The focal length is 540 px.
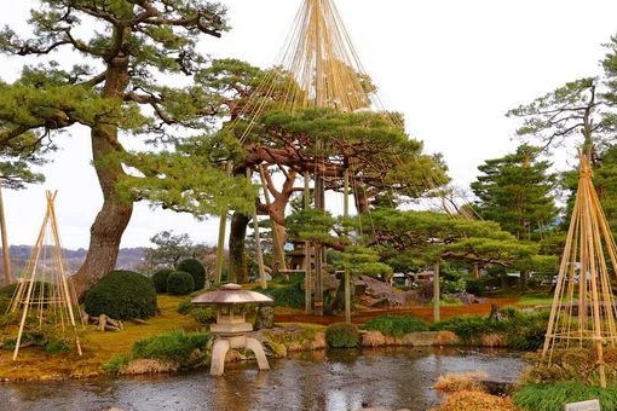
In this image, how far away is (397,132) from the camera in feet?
43.6

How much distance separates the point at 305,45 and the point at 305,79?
0.99m

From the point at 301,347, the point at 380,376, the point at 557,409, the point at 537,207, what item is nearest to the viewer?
the point at 557,409

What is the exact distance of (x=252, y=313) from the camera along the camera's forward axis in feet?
50.8

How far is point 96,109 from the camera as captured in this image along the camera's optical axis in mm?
11921

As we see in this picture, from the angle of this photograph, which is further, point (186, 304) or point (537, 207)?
point (537, 207)

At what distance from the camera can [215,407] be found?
7.30 metres

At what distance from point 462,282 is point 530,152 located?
702 cm

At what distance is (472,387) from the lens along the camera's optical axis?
23.8 feet

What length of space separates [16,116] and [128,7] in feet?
13.0

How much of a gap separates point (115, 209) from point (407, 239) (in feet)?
27.3

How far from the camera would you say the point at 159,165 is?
1271cm

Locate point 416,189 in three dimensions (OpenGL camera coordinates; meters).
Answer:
(3.18, 0.48, -15.72)

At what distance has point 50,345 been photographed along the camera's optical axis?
10.6m

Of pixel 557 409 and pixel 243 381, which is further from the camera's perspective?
pixel 243 381

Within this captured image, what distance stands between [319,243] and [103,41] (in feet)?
28.7

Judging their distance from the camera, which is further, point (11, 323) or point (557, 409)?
point (11, 323)

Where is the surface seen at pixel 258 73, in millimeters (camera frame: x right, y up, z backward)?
(-1800, 4747, -19304)

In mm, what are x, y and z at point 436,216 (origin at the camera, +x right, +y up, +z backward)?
(3204, -290, -13434)

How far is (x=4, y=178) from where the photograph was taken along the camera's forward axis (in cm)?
2118

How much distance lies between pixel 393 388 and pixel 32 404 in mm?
5356

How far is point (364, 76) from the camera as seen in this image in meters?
16.3

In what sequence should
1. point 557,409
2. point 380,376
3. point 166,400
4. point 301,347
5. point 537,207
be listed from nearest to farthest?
point 557,409 → point 166,400 → point 380,376 → point 301,347 → point 537,207
